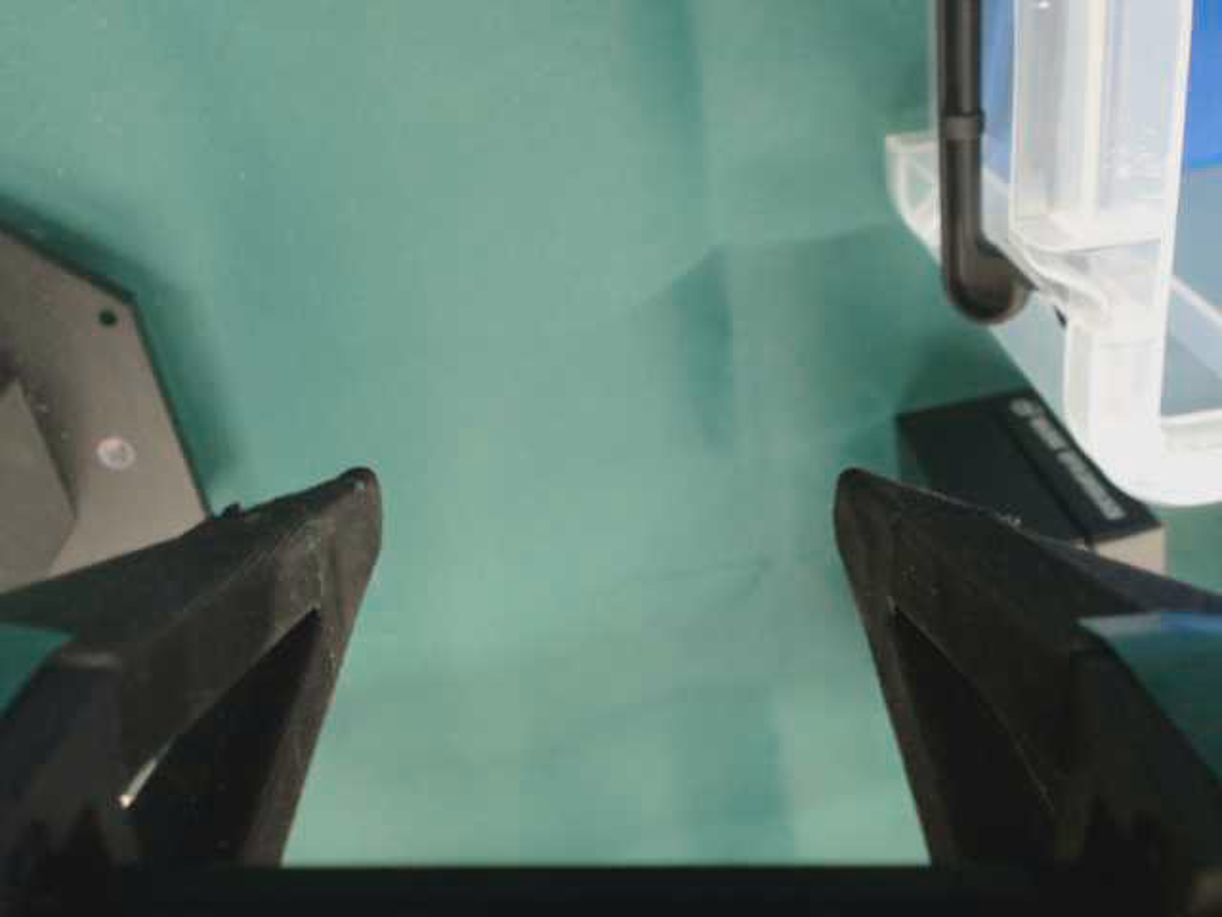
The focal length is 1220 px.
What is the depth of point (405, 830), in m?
0.500
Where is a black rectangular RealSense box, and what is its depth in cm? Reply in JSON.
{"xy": [999, 453], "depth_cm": 39.4}
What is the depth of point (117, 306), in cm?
36.5
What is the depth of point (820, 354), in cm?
40.6
